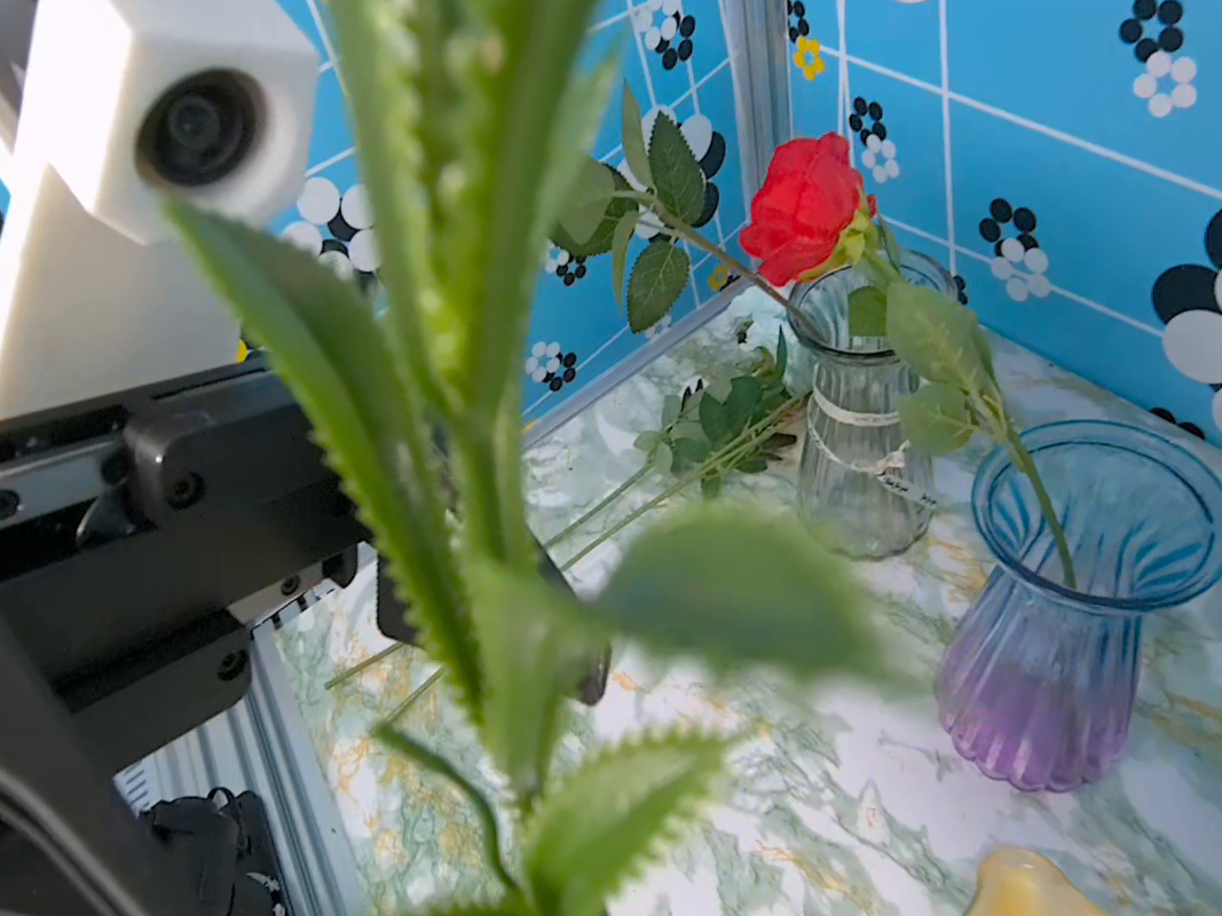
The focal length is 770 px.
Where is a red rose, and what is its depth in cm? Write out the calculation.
Location: (804, 206)
Edges: (759, 190), (847, 229)
Apparent size = sqrt((847 - 759)^2 + (229 - 190)^2) = 96 px
Physical size ≈ 5.0 cm
Depth = focal length * physical size / apparent size = 770 * 5.0 / 96 = 40.1 cm
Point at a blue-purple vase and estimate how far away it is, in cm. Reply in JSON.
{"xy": [1073, 605], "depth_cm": 34.8}
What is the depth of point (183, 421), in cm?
15.3
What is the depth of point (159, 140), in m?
0.118
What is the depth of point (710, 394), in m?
0.717
